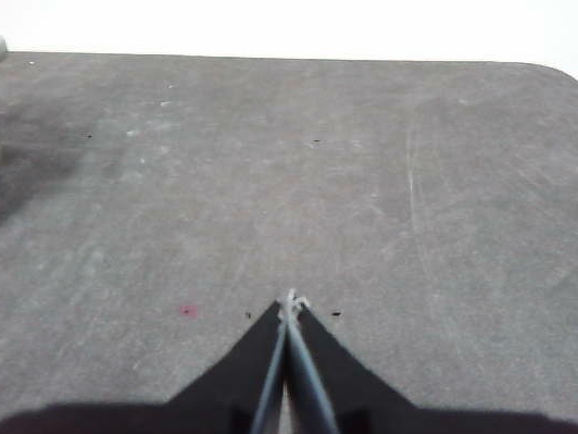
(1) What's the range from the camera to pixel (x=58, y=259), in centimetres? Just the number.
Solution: 33.0
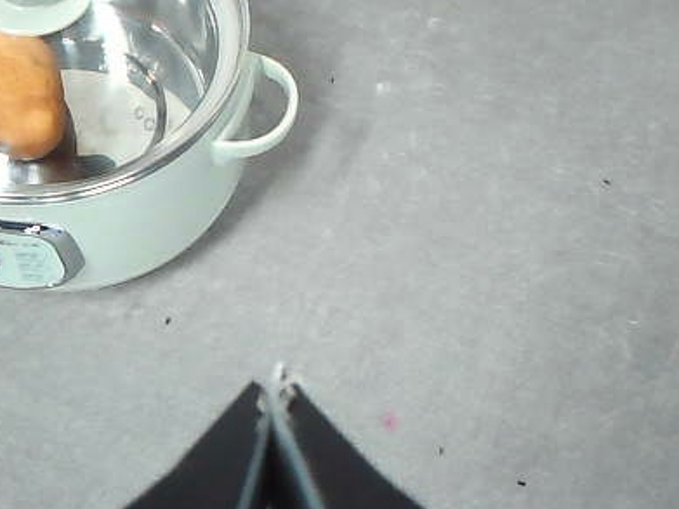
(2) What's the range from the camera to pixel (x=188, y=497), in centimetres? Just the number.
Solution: 8.8
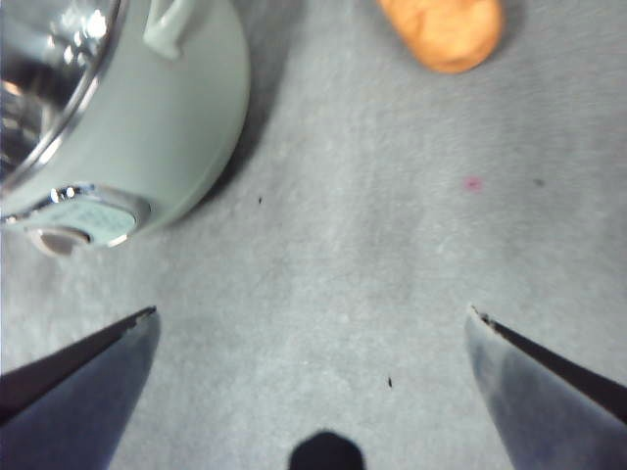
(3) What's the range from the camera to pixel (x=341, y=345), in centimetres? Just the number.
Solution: 29.8
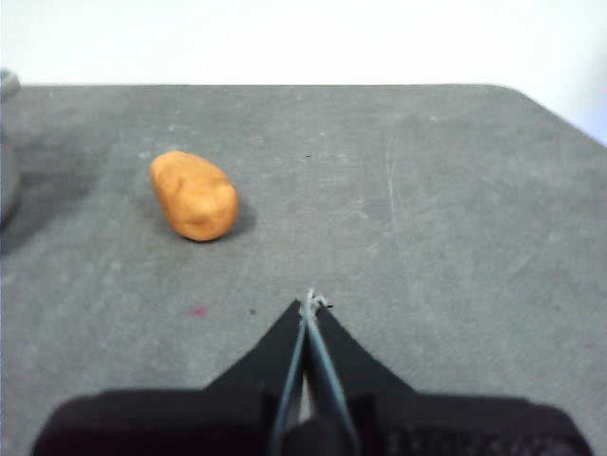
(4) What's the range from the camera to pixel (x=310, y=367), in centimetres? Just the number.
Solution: 11.0
